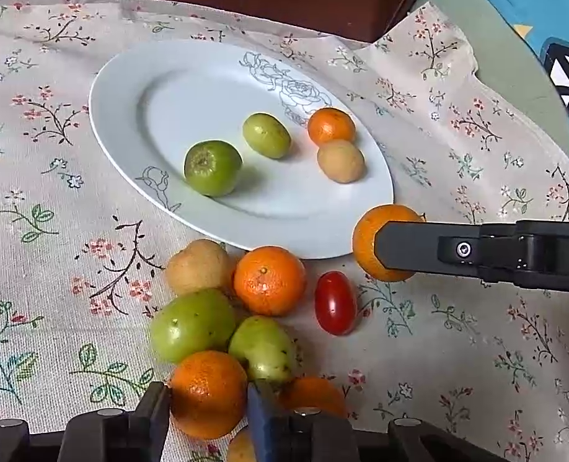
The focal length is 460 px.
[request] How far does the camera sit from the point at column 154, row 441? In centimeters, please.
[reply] approx. 10.4 centimeters
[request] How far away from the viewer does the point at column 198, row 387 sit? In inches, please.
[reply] approx. 5.7 inches
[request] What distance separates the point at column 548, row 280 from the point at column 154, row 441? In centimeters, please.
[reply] approx. 11.4 centimeters
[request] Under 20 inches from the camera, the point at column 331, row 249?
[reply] yes
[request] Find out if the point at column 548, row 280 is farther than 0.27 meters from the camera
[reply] no
